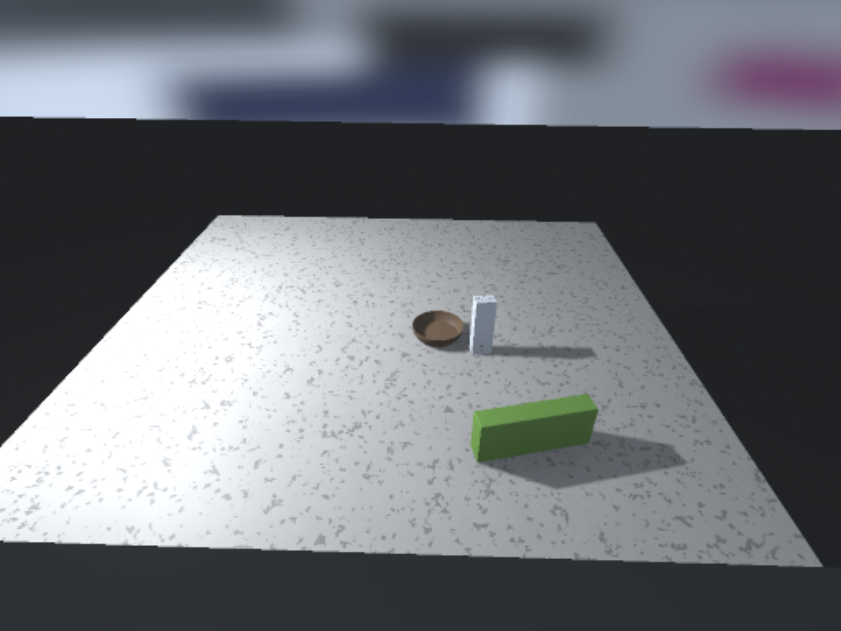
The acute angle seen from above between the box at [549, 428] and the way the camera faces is 77 degrees.
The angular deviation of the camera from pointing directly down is 56 degrees.
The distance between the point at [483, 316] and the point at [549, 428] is 7.2 inches.
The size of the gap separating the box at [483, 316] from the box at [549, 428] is 6.0 inches.
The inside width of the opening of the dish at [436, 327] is 2.8 inches.
